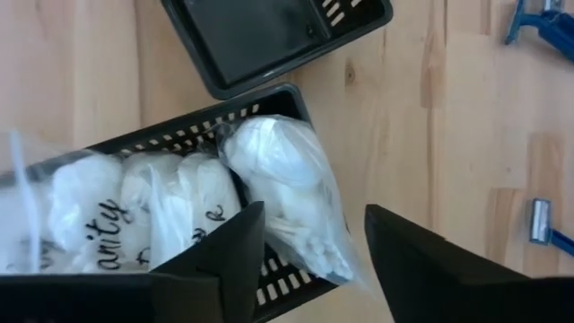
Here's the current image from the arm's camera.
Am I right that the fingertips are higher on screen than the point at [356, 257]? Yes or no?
Yes
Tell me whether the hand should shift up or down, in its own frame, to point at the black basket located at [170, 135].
Up
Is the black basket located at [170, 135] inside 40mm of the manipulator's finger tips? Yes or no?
No
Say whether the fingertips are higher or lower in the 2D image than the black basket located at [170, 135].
Lower
